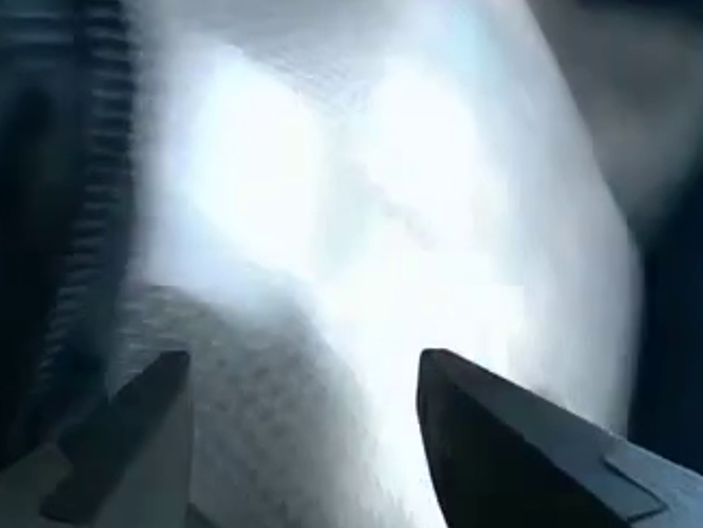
**Question:** So how far away from us is the surface at x=55, y=442 in this picture?
A) 69 millimeters
B) 177 millimeters
C) 43 millimeters
D) 110 millimeters
**Answer:** A)

**Question:** I'd like the distance from the camera to the surface at x=165, y=520.
A) 78 millimeters
B) 36 millimeters
**Answer:** A)

**Question:** how far is it the surface at x=580, y=440 to the surface at x=535, y=438
(in mm) A rough figure will do.
**Answer:** 5 millimeters

**Question:** How far away from the viewer does the surface at x=5, y=483 sit?
A) 60 millimeters
B) 35 millimeters
**Answer:** A)

**Question:** distance the surface at x=165, y=520 and the surface at x=63, y=459
(in mm) A rough figure will do.
**Answer:** 18 millimeters

**Question:** Give me the range from the camera to the surface at x=535, y=438.
A) 25 millimeters
B) 44 millimeters
C) 14 millimeters
D) 78 millimeters
**Answer:** D)

